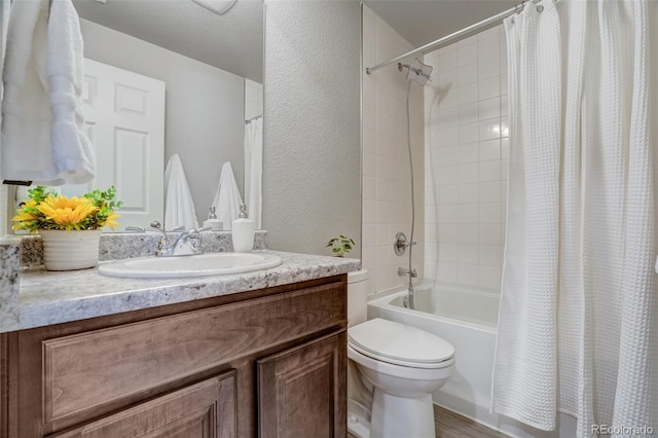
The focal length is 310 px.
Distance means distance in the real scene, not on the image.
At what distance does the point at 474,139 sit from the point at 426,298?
47.9 inches

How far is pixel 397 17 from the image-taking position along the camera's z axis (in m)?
2.05

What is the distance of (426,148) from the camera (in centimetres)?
249

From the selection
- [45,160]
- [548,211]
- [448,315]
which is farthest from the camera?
[448,315]

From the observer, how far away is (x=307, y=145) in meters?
1.58

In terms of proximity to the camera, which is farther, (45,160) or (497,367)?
(497,367)

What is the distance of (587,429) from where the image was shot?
1077 millimetres

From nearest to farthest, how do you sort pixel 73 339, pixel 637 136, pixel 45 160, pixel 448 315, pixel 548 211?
pixel 73 339
pixel 45 160
pixel 637 136
pixel 548 211
pixel 448 315

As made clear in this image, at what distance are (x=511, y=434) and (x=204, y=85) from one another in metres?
2.03

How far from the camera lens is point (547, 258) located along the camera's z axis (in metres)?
1.17

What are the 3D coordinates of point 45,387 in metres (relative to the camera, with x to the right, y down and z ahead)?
(-0.42, 0.25, 0.45)

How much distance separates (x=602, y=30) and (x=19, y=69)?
1693 millimetres

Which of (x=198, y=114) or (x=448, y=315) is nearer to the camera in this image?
(x=198, y=114)

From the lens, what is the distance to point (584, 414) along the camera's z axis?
108 centimetres

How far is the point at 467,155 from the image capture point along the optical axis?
89.7 inches

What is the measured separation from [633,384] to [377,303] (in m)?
1.11

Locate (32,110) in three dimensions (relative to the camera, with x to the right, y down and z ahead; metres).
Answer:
(-0.58, -0.21, 0.60)

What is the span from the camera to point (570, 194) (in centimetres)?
116

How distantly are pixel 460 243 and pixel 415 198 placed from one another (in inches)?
18.2

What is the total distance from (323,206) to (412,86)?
4.43ft

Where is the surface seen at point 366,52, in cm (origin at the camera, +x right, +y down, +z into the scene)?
(24, -106, 197)

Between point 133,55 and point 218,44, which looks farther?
point 218,44

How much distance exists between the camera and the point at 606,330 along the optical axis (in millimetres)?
1111
